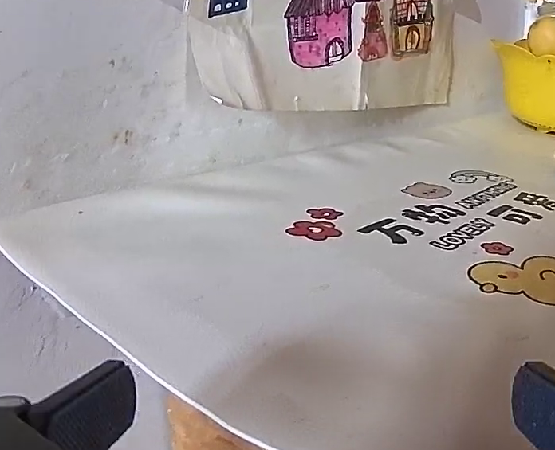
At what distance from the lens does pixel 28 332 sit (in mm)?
371

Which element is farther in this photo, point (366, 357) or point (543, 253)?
point (543, 253)

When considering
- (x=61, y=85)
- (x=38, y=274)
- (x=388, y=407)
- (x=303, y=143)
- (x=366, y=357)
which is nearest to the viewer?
(x=388, y=407)

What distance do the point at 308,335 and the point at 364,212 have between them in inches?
6.24

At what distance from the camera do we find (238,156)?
47.0cm

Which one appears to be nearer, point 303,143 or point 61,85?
point 61,85

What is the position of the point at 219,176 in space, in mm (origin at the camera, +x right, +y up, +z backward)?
(-42, 35, -430)

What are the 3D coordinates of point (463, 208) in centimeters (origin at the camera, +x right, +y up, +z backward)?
(12.6, 1.1, -38.7)

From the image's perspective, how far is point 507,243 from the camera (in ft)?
1.080

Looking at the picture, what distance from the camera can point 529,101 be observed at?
0.636 meters

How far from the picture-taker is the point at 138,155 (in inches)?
16.00

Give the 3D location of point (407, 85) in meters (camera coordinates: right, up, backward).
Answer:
(0.134, 0.145, -0.594)

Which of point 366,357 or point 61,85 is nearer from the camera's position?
point 366,357

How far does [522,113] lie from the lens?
2.156ft

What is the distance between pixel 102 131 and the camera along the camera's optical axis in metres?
0.380

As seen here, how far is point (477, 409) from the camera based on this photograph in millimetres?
186

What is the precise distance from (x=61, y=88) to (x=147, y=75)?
0.213 ft

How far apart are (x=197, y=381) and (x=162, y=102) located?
0.834 ft

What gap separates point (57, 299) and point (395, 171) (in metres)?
0.300

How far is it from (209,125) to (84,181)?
109mm

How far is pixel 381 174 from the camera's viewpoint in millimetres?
463

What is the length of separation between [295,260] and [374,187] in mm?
151

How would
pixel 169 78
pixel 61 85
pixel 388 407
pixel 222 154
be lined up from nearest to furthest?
pixel 388 407 < pixel 61 85 < pixel 169 78 < pixel 222 154
